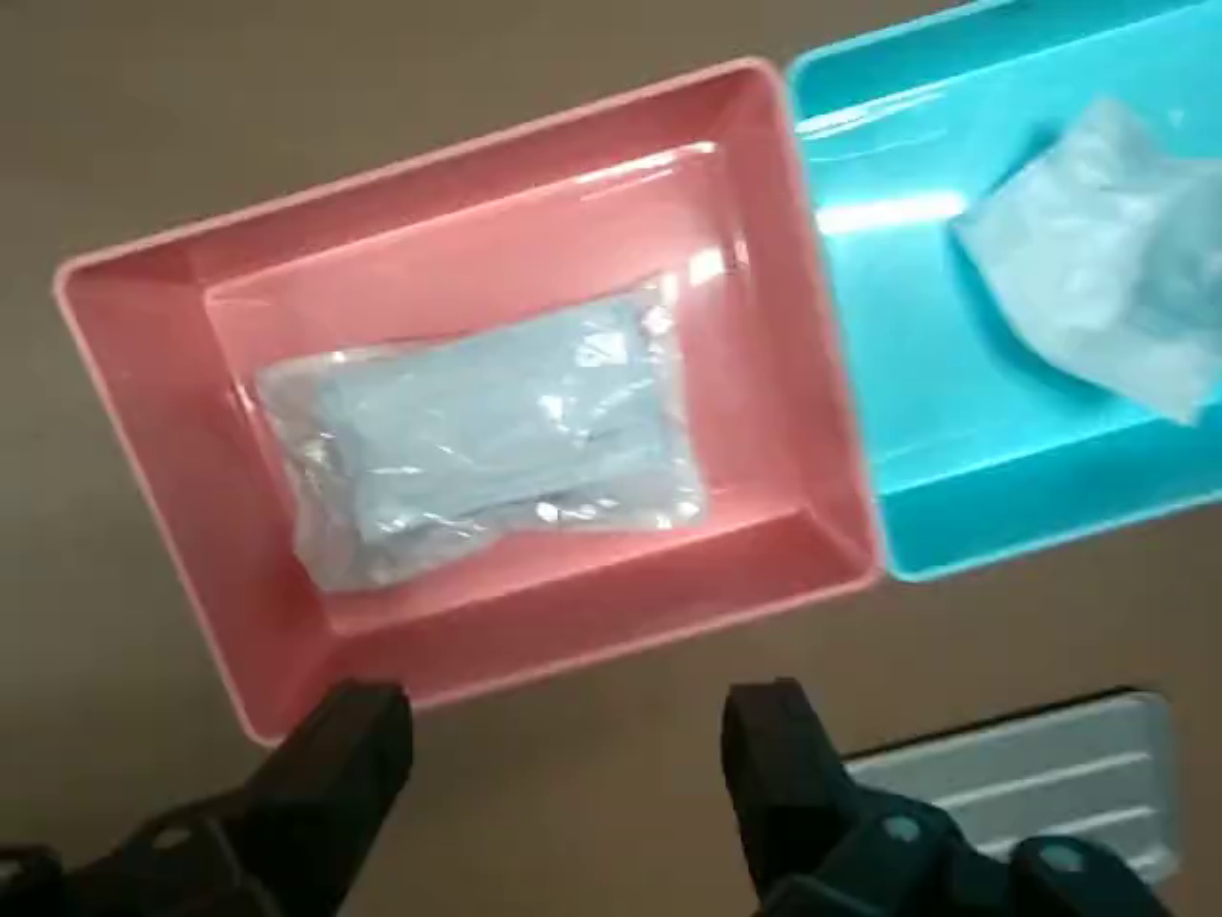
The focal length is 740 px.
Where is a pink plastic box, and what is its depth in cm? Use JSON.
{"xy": [673, 180], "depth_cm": 40.2}
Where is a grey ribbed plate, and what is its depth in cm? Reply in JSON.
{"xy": [1083, 768], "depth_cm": 47.9}
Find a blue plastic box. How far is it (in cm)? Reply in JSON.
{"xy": [1003, 457], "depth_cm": 43.9}
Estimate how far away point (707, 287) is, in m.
0.415
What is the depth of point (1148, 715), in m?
0.473
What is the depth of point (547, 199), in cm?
40.2
